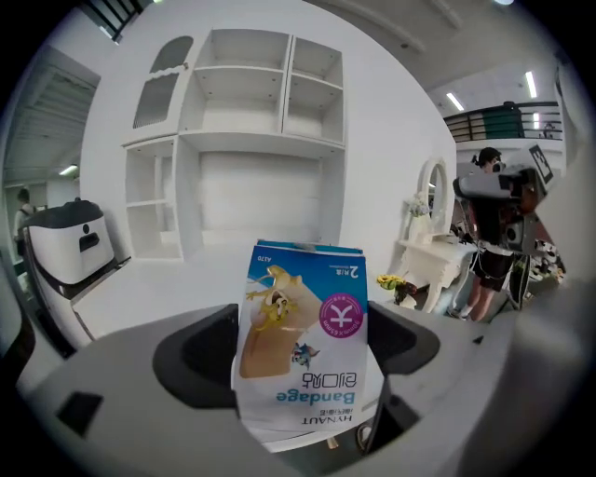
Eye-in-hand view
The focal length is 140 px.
Depth order question: does the box near (303, 346) come after the surface at (233, 269) going away from the camera?
no
Depth order question: does the surface at (196, 155) come after the surface at (397, 265) going away from the camera?
no
Depth order question: does the surface at (279, 237) come after the surface at (361, 336) going away from the camera?
yes
